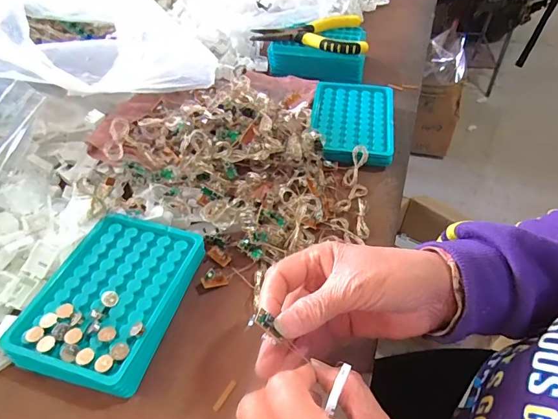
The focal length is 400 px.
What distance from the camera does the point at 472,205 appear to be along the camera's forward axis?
4.671 ft

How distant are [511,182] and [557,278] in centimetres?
135.5

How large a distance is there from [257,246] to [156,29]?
27.8cm

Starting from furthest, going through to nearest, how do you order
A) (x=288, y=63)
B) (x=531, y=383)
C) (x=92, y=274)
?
(x=288, y=63) → (x=92, y=274) → (x=531, y=383)

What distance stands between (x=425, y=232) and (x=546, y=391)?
103.9 cm

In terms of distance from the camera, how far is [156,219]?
1.181ft

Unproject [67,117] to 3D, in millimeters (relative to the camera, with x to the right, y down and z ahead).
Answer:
(-219, -95, 430)

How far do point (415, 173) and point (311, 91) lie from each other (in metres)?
0.999

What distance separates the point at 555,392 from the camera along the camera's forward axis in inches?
9.00

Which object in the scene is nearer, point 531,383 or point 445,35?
point 531,383

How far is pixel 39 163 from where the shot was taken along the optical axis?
427 millimetres

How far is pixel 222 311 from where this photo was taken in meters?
0.330

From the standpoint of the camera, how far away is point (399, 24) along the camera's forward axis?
686 mm

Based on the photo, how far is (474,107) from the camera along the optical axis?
1772 mm

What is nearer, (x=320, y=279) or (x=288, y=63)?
(x=320, y=279)

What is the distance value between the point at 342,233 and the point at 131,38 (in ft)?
1.067

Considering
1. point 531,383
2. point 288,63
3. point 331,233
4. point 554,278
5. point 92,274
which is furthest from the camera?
point 288,63

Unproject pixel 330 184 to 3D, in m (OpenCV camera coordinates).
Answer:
(0.054, -0.026, 0.413)

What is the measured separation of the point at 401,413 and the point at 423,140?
1.285m

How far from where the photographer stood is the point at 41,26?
47.6 centimetres

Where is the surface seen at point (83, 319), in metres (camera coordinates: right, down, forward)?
(-0.141, 0.079, 0.296)

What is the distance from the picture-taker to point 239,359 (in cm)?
30.2

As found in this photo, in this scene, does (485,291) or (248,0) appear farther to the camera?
(248,0)
